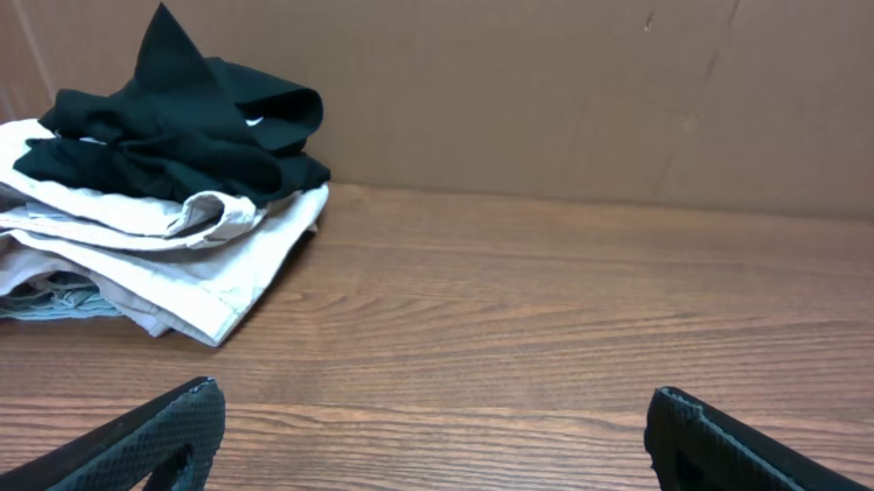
the black garment at 183,149 left/right from fingers: 7.7 in left
forward gap from the gripper tips along the gripper's pointing direction to the black garment at 183,149: 10.4 in
